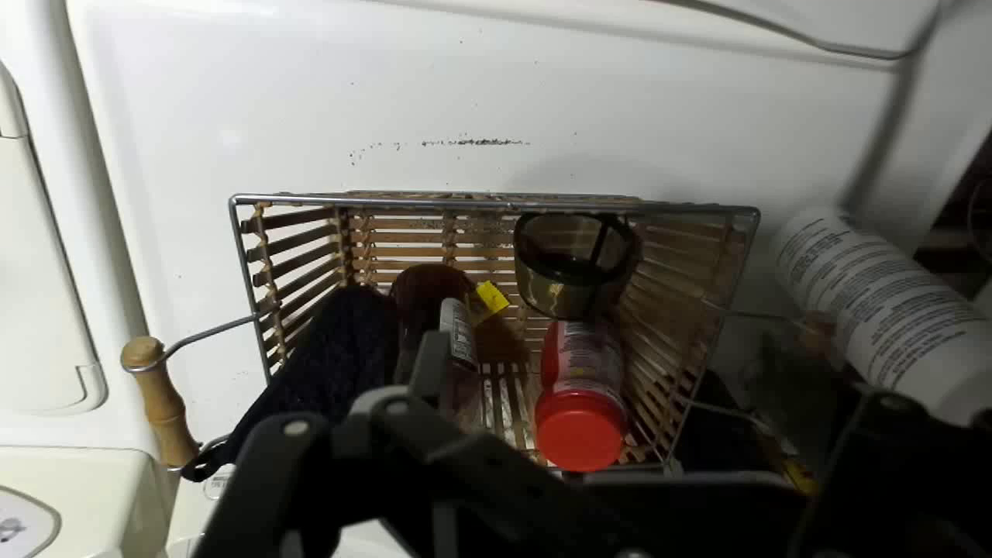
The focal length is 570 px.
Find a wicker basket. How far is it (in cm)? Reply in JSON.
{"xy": [322, 241], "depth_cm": 42.5}
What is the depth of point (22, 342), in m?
0.463
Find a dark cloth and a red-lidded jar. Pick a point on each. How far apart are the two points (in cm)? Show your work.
Dark cloth: at (342, 361), depth ≈ 42.6 cm
Red-lidded jar: at (580, 415), depth ≈ 40.3 cm
Offset across the image ≈ 17.8 cm
Depth offset = 42.6 − 40.3 = 2.3 cm
Distance = √(offset across the image² + depth offset²) = √(17.8² + 2.3²) = 17.9 cm
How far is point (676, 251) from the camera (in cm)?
44.7
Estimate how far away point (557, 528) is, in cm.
7.5
